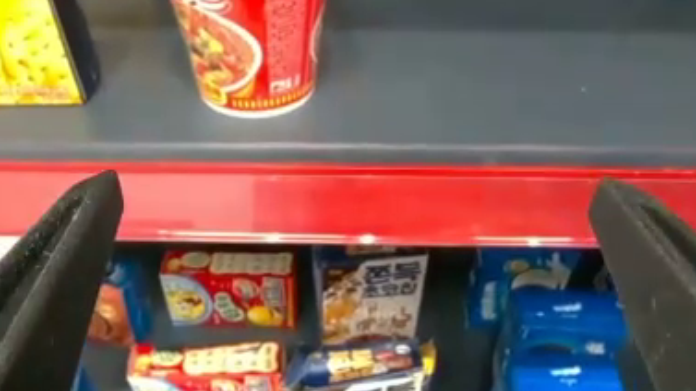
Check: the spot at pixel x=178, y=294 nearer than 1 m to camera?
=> yes
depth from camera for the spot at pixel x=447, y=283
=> 0.754 m
